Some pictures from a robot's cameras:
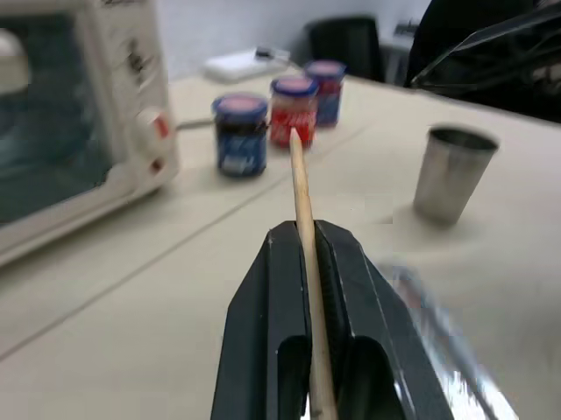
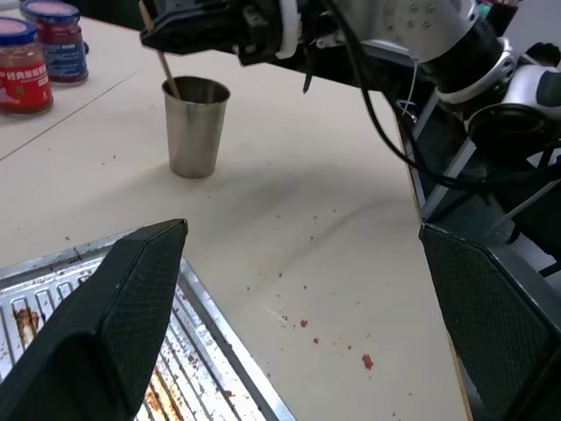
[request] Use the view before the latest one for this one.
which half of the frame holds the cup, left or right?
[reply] right
